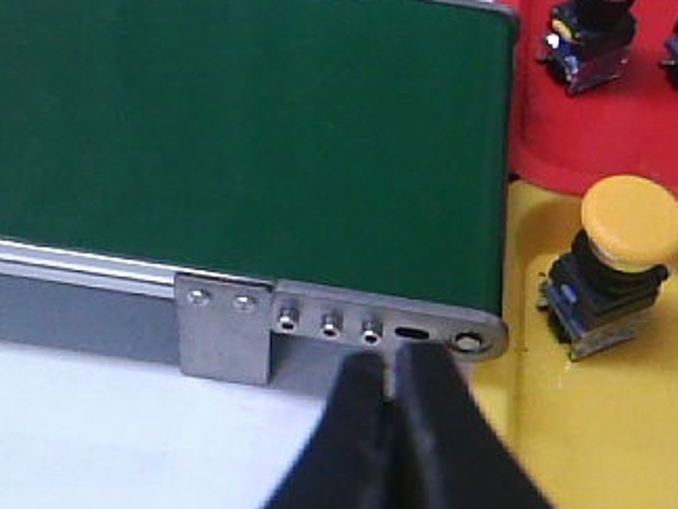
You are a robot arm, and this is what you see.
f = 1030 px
From where this photo was taken, how far away is pixel (166,120), in inches? Pixel (166,120) appears at a camera distance of 15.0 in.
Tell me the distance from the viewpoint to pixel (432,281). In inches, please. From the lens, pixel (432,281) is about 13.8 in away.
How far back from the lens is pixel (561,375), in inches? In this image, the depth of pixel (561,375) is roughly 16.1 in.
Based on this photo, what's the distance between pixel (187,267) and pixel (250,137), in inches? In the real scene, pixel (187,267) and pixel (250,137) are separated by 2.3 in, point to point.
Range to pixel (496,503), in inches? Pixel (496,503) sits 3.2 in from the camera.
